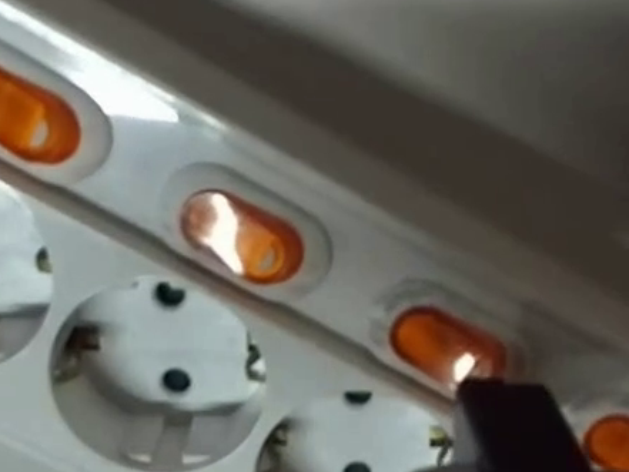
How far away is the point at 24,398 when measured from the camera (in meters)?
0.189

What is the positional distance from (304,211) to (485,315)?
0.121 feet

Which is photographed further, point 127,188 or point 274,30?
point 274,30

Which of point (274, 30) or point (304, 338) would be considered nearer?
point (304, 338)

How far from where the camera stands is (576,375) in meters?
0.186

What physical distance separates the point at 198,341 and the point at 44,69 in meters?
0.060

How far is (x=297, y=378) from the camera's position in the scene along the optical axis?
0.186 m

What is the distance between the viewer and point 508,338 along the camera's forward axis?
7.27 inches

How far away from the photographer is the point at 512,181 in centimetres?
21.4

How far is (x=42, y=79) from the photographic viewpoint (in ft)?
0.566

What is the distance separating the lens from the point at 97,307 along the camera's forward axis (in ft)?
0.657

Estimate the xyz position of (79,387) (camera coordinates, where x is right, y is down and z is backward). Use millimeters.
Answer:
(-45, 29, -196)

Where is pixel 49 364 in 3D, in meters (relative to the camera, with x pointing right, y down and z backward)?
(-0.048, 0.023, -0.188)

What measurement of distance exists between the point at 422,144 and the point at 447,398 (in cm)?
5.3

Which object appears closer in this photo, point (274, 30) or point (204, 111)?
point (204, 111)

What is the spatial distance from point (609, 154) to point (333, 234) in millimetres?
66

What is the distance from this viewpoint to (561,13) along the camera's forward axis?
0.664ft

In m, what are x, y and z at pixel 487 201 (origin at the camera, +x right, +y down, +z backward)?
(0.035, -0.007, -0.215)

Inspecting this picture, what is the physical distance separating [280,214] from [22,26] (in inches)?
2.00

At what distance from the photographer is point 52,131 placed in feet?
0.571
